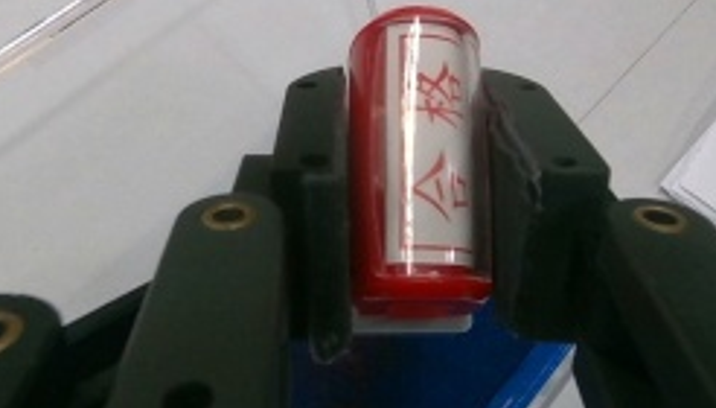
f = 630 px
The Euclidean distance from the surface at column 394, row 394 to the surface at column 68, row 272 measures 4 inches.
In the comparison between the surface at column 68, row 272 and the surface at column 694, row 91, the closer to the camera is the surface at column 68, row 272.
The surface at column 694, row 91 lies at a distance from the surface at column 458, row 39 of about 6 inches.
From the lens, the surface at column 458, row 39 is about 4 inches away.
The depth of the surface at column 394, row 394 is 7 inches.
